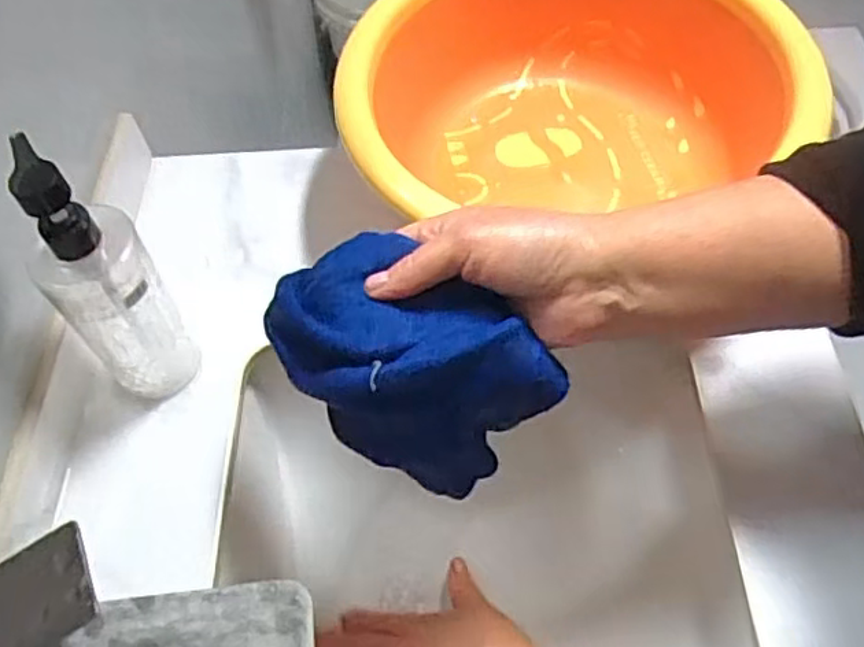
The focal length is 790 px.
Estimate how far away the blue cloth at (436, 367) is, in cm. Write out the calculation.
Edge pixels: (285, 275), (493, 474)
True size ≈ 14.9 cm
Size in the image = √((493 − 285)² + (474 − 275)²) = 288 px
Depth = focal length × true size ÷ size in the image = 790 × 14.9 ÷ 288 = 40.9 cm
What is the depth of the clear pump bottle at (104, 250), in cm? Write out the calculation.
Edge pixels: (21, 132), (161, 399)
True size ≈ 17.5 cm
Size in the image = √((161 − 21)² + (399 − 132)²) = 301 px
Depth = focal length × true size ÷ size in the image = 790 × 17.5 ÷ 301 = 45.9 cm
